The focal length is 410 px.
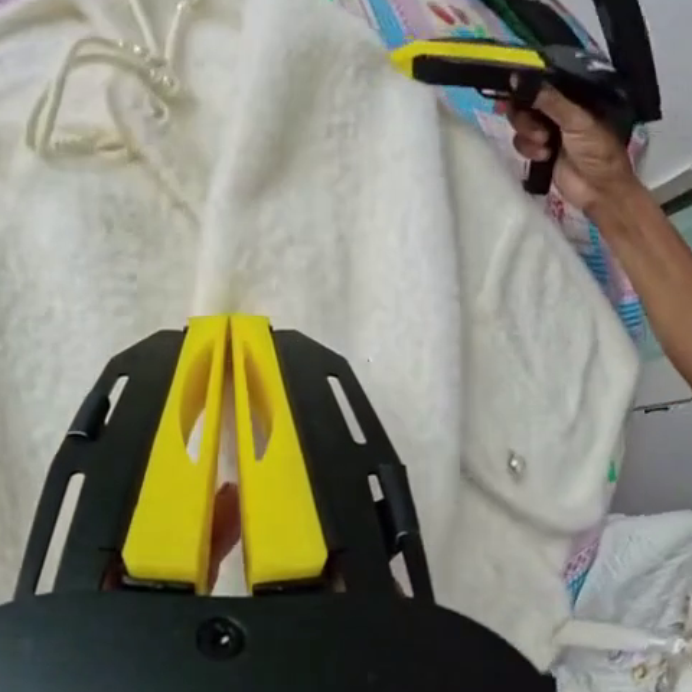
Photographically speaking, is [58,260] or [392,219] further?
[392,219]

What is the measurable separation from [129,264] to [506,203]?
0.334 meters

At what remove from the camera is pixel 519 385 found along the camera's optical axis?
327 mm

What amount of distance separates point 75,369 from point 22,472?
0.054m

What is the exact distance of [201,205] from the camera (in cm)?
21.0

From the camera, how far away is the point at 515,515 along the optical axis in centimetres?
28.0

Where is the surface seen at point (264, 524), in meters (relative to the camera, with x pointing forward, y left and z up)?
(0.069, 0.013, -0.032)

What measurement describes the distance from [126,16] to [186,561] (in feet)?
1.168

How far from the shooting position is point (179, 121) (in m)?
0.218

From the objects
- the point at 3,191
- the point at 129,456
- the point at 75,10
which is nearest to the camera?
the point at 129,456

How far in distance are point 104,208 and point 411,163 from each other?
0.679 feet

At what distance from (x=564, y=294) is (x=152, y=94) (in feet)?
1.332

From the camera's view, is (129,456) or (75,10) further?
(75,10)

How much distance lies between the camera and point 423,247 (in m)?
0.247

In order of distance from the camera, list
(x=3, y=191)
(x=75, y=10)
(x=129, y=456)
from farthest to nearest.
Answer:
(x=75, y=10), (x=3, y=191), (x=129, y=456)

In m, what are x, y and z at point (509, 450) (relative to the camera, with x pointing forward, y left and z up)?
(0.302, -0.128, -0.079)

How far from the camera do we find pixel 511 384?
32.1 cm

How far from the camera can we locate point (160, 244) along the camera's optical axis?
0.196m

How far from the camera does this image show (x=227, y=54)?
0.833ft

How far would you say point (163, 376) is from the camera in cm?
9.2

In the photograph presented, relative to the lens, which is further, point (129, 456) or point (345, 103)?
point (345, 103)

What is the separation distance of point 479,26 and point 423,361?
71.0cm

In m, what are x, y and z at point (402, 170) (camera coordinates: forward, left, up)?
(0.270, -0.044, 0.119)
